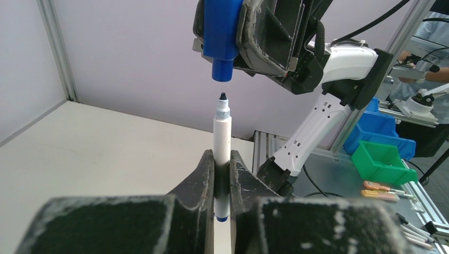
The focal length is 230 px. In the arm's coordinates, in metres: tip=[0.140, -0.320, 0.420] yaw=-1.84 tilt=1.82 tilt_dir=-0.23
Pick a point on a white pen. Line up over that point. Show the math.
White pen: at (222, 132)
Spot straight below the gripper: (223, 155)
Error right in the picture ≈ -0.005 m
Error up in the picture ≈ -0.019 m (measured parallel to the ground, though from here the point appears above the landing spot)
Picture right, in the arm's axes = (cos(yaw), sin(yaw)) = (cos(-1.84), sin(-1.84)) = (-0.266, -0.964)
Picture up, in the arm's axes = (-sin(yaw), cos(yaw)) = (0.964, -0.266)
Move = error right · picture right + error up · picture up = -0.005 · (-0.266, -0.964) + (-0.019) · (0.964, -0.266) = (-0.017, 0.010) m
New position = tip + move = (0.140, -0.320) + (-0.017, 0.010) = (0.123, -0.310) m
Length of the move = √((-0.017)² + 0.010²) = 0.01972 m
Lined up before the move (within 0.02 m)? 0.01972 < 0.02, so yes
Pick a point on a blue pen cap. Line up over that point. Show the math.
Blue pen cap: at (221, 37)
Spot straight below the gripper: (223, 155)
Error right in the picture ≈ -0.012 m
Error up in the picture ≈ -0.023 m (measured parallel to the ground, though from here the point appears above the landing spot)
Picture right, in the arm's axes = (cos(yaw), sin(yaw)) = (cos(-1.84), sin(-1.84)) = (-0.266, -0.964)
Picture up, in the arm's axes = (-sin(yaw), cos(yaw)) = (0.964, -0.266)
Move = error right · picture right + error up · picture up = -0.012 · (-0.266, -0.964) + (-0.023) · (0.964, -0.266) = (-0.019, 0.018) m
New position = tip + move = (0.140, -0.320) + (-0.019, 0.018) = (0.121, -0.302) m
Length of the move = √((-0.019)² + 0.018²) = 0.026 m
Lined up before the move (within 0.02 m)? 0.026 ≥ 0.02, so no
